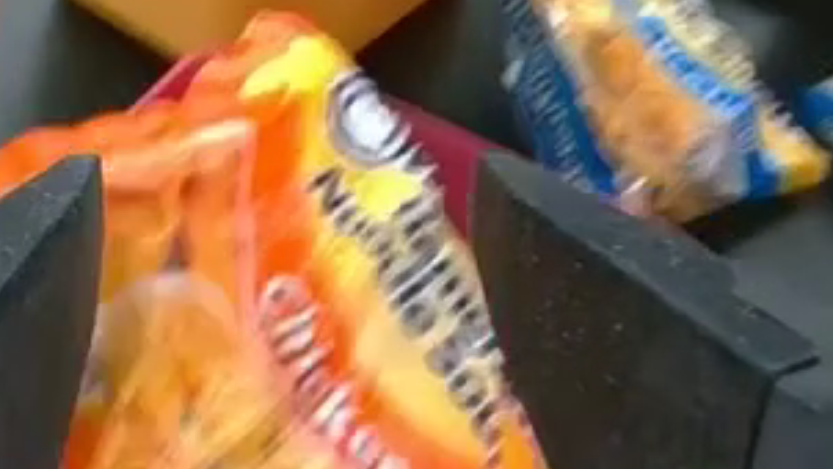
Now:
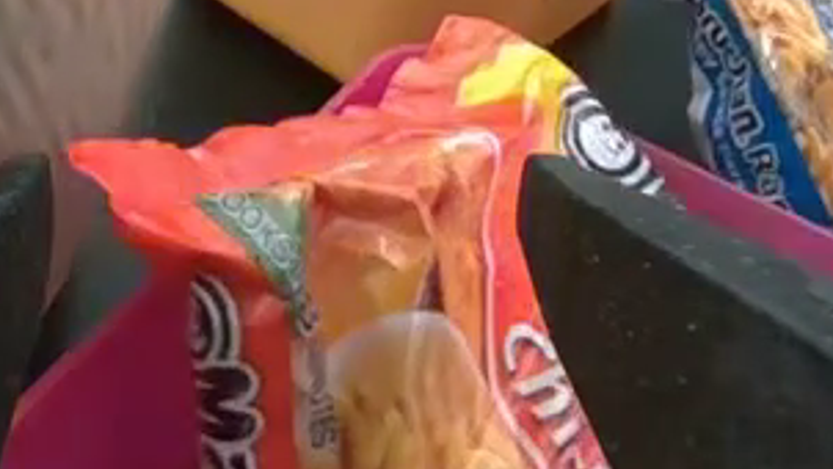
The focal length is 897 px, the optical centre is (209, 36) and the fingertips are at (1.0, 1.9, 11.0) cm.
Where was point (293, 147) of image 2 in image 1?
[83, 146]
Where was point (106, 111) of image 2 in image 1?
out of view
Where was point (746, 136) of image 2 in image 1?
[545, 97]
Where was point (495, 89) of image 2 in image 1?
[268, 83]
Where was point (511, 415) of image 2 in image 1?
[263, 351]
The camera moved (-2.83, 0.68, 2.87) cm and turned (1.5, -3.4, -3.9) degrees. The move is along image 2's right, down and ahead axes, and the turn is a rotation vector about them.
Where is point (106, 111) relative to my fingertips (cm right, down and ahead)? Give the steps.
Same point in image 1: out of view, so can't triangulate
Depth by eye ≈ 15.7 cm
Right of the camera = (x − centre x) × depth ÷ focal length = (106 − 209) × 15.7 ÷ 897 = -1.8 cm
Down from the camera = (y − centre y) × depth ÷ focal length = (111 − 36) × 15.7 ÷ 897 = 1.3 cm
Offset = (right, down, depth) − fingertips = (-1.8, 1.3, 15.7) − (1.0, 1.9, 11.0) = (-2.8, -0.6, 4.7) cm
Between the fingers? no
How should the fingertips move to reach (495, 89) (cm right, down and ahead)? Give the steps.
Same point in image 1: (268, 83)
Lens distortion: small
Corrected for the turn = (268, 83) rotated by (-1.5, 3.4, 3.9) degrees = (318, 113)
Disparity in x = 318 − 495 = -177 px
Pixels from centre = 318 − 209 = 109 px
Depth = (focal length × move right − pixels from centre × move ahead) ÷ disparity = (897 × (-2.83) − 109 × 2.87) ÷ (-177) = (-2538.51 − 312.83) ÷ (-177) = -2851.34 ÷ (-177) = 16.1 cm
Right of the camera = (x − centre x) × depth ÷ focal length = (495 − 209) × 16.1 ÷ 897 = 5.1 cm
Down from the camera = (y − centre y) × depth ÷ focal length = (89 − 36) × 16.1 ÷ 897 = 1.0 cm
Offset = (right, down, depth) − fingertips = (5.1, 1.0, 16.1) − (1.0, 1.9, 11.0) = (4.1, -0.9, 5.1) cm
Between the fingers? no
